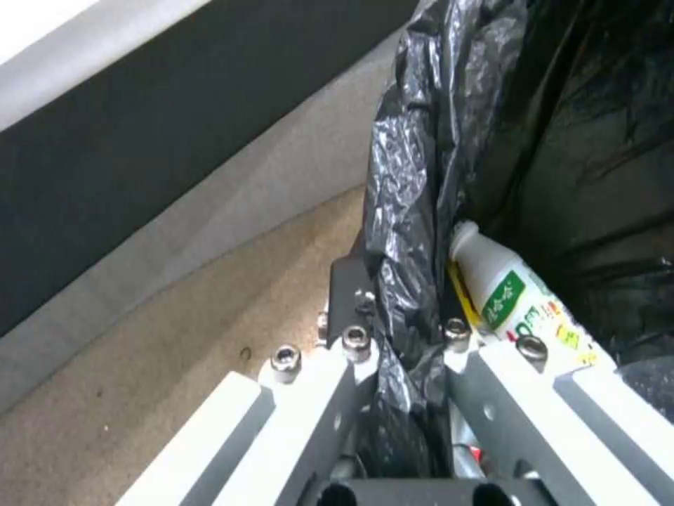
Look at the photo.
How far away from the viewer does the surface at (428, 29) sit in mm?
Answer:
113 mm.
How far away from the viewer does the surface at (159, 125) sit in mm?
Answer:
271 mm.
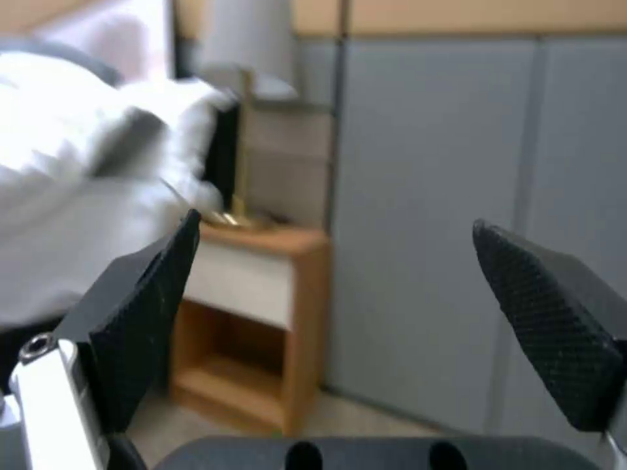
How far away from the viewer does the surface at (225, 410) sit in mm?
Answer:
887 mm.
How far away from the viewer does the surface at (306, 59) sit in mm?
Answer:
1044 mm.
